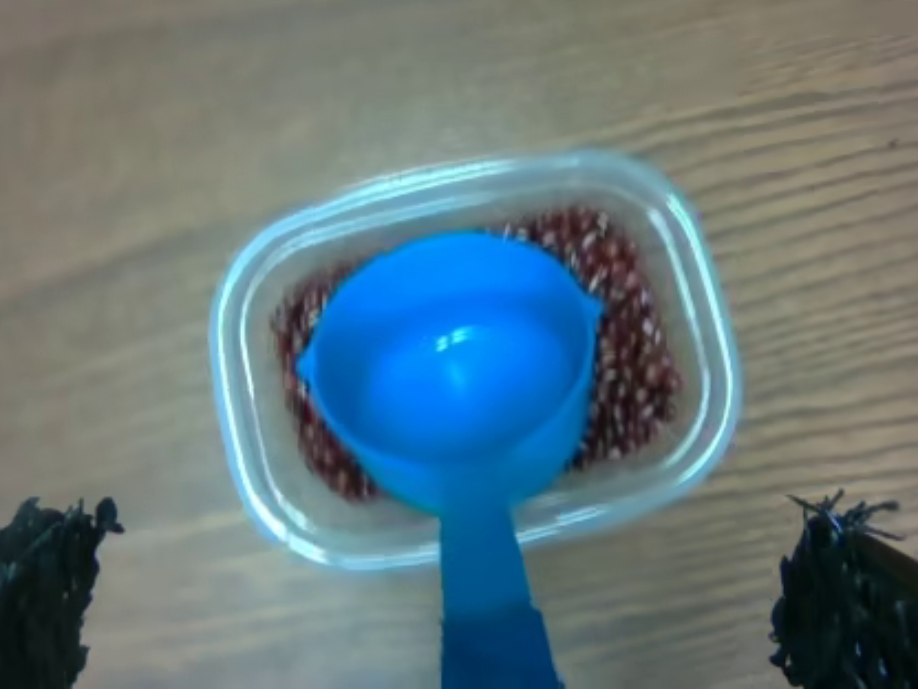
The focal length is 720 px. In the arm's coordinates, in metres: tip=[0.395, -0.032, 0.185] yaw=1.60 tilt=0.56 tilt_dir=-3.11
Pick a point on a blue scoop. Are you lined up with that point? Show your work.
Blue scoop: at (451, 350)
Where the gripper would land: (450, 454)
Error right in the image ≈ 0.000 m
Error up in the image ≈ 0.034 m
Image right, in the arm's axes = (cos(yaw), sin(yaw)) = (cos(1.60), sin(1.60)) = (-0.029, 1.000)
Image up, in the arm's axes = (-sin(yaw), cos(yaw)) = (-1.000, -0.029)
Move = error right × image right + error up × image up = 0.000 × (-0.029, 1.000) + 0.034 × (-1.000, -0.029) = (-0.034, -0.001) m
New position = tip + move = (0.395, -0.032) + (-0.034, -0.001) = (0.361, -0.033) m
Length of the move = √((-0.034)² + (-0.001)²) = 0.034 m
Lined up (within 0.02 m)? 0.034 ≥ 0.02, so no
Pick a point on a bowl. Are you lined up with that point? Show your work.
Bowl: at (374, 535)
Where the gripper would land: (450, 454)
Error right in the image ≈ -0.024 m
Error up in the image ≈ -0.024 m
Image right, in the arm's axes = (cos(yaw), sin(yaw)) = (cos(1.60), sin(1.60)) = (-0.029, 1.000)
Image up, in the arm's axes = (-sin(yaw), cos(yaw)) = (-1.000, -0.029)
Move = error right × image right + error up × image up = -0.024 × (-0.029, 1.000) + (-0.024) × (-1.000, -0.029) = (0.025, -0.023) m
New position = tip + move = (0.395, -0.032) + (0.025, -0.023) = (0.420, -0.055) m
Length of the move = √(0.025² + (-0.023)²) = 0.034 m
Lined up (within 0.02 m)? 0.034 ≥ 0.02, so no
